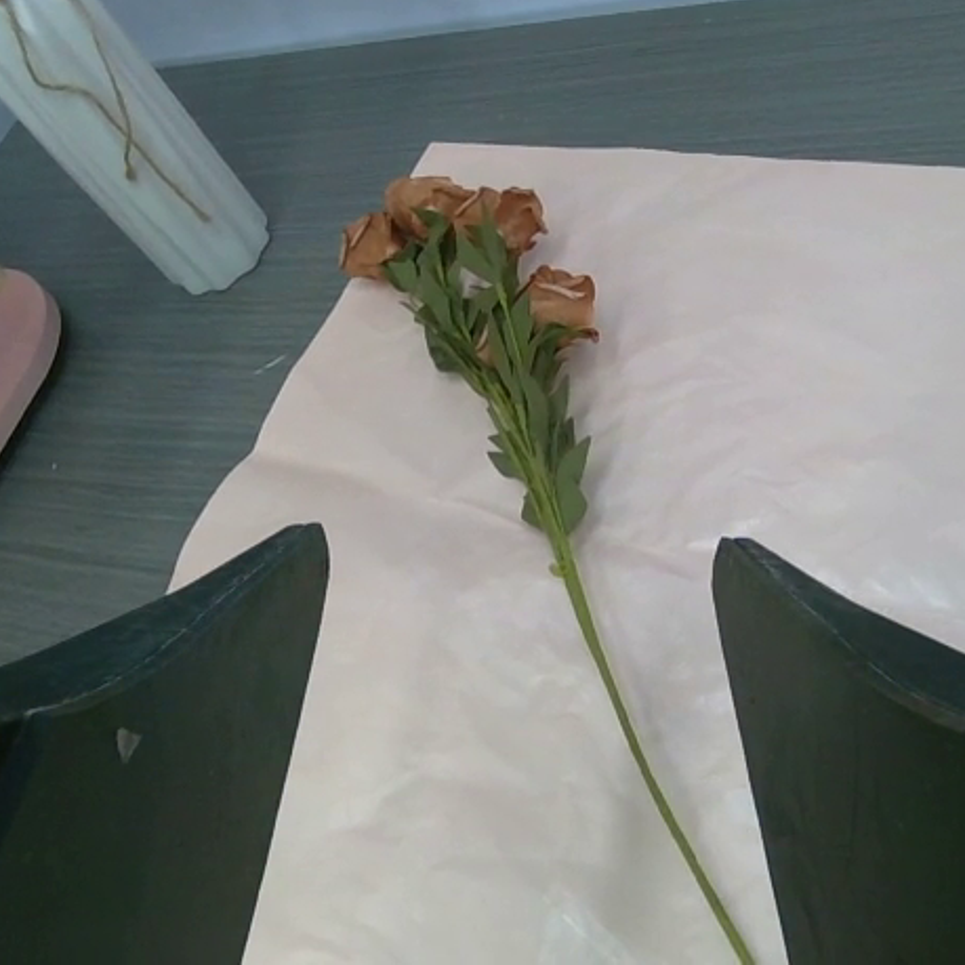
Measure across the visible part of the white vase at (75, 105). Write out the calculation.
Real span ~ 7.5 cm
Opposite edges: (36, 138), (138, 53)
Span in pixels = sqrt((138 - 36)**2 + (138 - 53)**2) = 133 px
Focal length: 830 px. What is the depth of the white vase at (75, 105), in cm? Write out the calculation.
Distance = focal length * real span / span in pixels = 830 * 7.5 / 133 = 46.8 cm
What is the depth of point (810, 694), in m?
0.100
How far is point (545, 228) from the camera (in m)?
0.471
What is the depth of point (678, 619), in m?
0.365
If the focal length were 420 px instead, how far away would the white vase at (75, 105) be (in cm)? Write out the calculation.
Distance = focal length * real span / span in pixels = 420 * 7.5 / 133 = 23.7 cm
